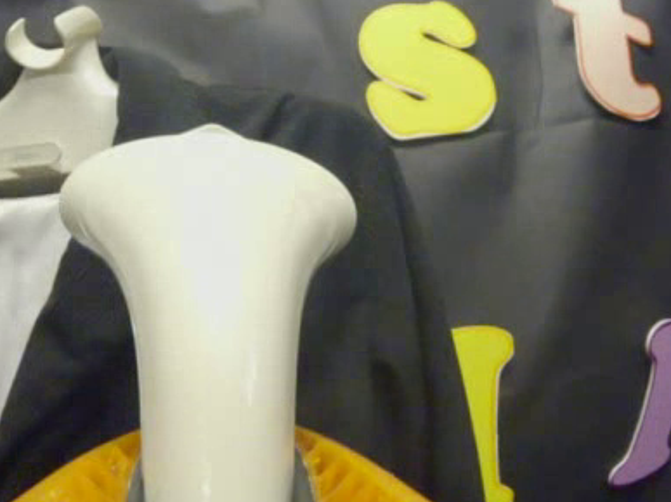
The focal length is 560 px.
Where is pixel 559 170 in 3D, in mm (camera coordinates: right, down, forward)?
(329, -125, 757)

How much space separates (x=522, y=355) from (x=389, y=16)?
0.604 meters

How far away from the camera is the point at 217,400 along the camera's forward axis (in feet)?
0.375

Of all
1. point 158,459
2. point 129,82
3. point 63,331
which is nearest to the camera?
point 158,459

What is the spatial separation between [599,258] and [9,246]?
730 mm

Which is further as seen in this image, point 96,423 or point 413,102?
point 413,102

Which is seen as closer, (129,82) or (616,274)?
(129,82)

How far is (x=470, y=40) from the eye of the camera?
0.797m

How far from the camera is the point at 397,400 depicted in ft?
0.845

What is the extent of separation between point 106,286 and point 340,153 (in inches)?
5.81

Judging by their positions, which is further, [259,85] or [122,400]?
[259,85]

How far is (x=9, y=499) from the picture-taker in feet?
0.700

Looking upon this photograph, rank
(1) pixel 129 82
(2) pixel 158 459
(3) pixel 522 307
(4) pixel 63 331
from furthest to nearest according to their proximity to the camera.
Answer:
(3) pixel 522 307, (1) pixel 129 82, (4) pixel 63 331, (2) pixel 158 459

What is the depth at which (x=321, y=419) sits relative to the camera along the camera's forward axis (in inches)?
9.47

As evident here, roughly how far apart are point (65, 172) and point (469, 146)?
59.9 cm

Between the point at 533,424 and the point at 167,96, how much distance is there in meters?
0.665

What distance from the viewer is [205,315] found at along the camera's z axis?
0.122 m

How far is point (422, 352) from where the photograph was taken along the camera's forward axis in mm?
274

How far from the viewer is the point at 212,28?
792mm

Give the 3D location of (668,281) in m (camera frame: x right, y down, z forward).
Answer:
(0.513, 0.063, 0.738)

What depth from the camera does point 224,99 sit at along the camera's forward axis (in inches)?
12.10

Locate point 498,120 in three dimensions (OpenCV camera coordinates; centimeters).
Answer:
(24.4, -21.1, 77.4)

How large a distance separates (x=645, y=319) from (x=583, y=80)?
0.421 m
